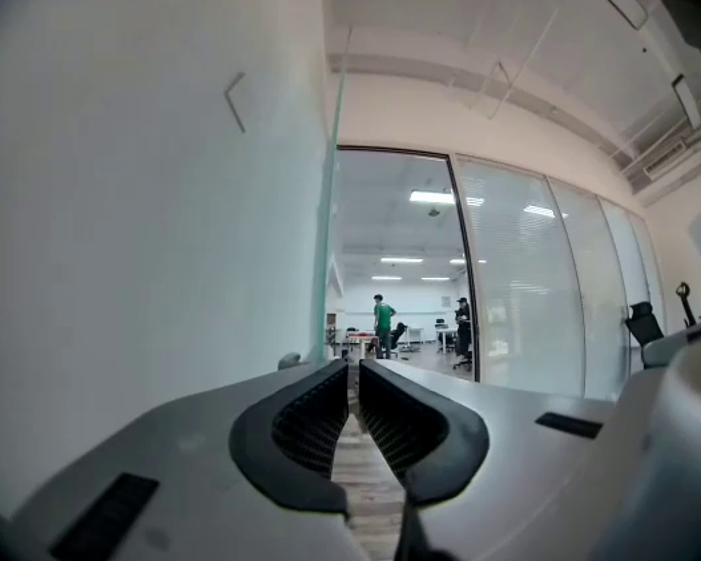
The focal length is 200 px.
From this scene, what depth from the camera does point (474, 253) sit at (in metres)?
1.143

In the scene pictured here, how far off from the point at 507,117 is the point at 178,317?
280.5 cm

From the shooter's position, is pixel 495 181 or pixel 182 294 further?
pixel 495 181

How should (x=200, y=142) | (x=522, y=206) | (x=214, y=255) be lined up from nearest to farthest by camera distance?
(x=200, y=142), (x=214, y=255), (x=522, y=206)

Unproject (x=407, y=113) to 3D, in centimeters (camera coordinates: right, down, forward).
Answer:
(48.3, -140.1, 132.9)

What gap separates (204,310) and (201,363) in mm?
77

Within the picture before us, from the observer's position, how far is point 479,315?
1072 mm

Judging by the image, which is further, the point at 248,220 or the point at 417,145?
the point at 417,145

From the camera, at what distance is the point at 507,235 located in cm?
117.3

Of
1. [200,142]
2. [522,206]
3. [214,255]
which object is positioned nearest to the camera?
[200,142]

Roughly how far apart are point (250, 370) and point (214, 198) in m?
0.340

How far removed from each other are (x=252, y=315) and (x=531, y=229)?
1819 millimetres

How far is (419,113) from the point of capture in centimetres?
133.3

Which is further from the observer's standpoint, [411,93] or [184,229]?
[411,93]

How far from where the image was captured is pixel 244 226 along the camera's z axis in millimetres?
355

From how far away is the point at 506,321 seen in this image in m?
1.080

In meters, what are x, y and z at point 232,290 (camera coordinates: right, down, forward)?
(-0.210, 0.021, 0.329)

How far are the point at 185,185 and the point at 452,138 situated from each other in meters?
1.828

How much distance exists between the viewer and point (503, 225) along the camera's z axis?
1.185 m

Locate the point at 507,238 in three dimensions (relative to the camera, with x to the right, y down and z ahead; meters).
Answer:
(1.098, -0.274, 1.169)

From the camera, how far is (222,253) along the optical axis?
29.7 centimetres

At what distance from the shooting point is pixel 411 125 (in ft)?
4.276

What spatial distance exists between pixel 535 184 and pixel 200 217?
2215 mm
